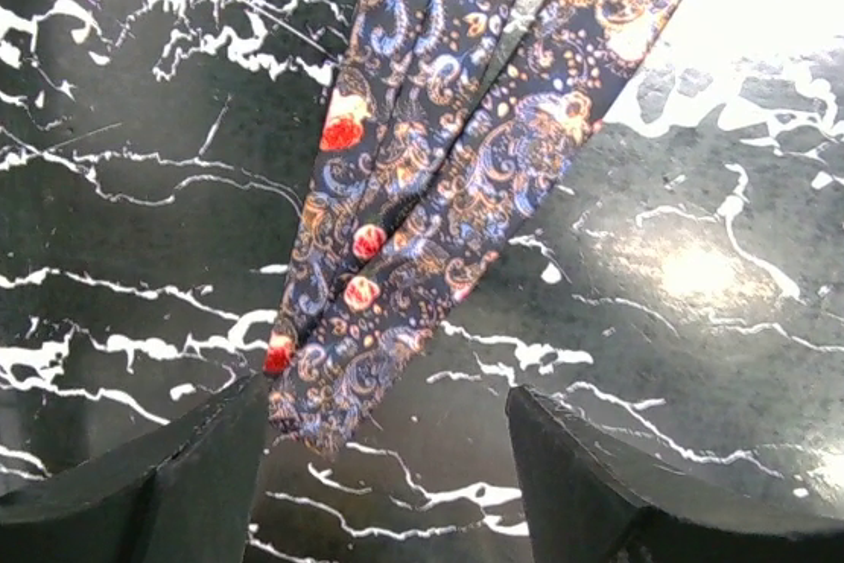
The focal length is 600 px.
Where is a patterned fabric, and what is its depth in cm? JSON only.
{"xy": [613, 0], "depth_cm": 16.2}
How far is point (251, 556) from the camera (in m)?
0.27
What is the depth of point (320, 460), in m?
0.24
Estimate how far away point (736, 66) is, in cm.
16.6
